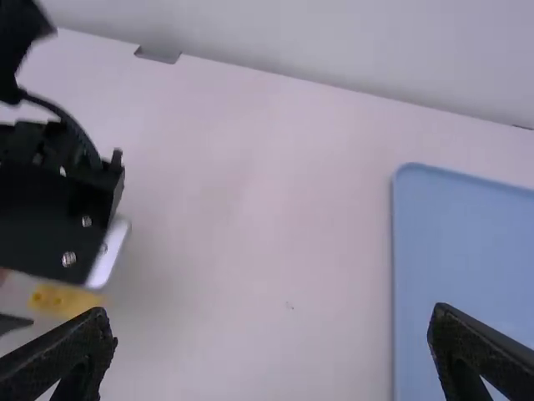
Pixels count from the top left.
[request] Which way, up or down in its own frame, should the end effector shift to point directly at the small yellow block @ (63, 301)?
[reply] down
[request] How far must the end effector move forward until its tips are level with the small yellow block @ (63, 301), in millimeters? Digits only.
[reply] 128
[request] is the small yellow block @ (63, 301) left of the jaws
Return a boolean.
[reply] true
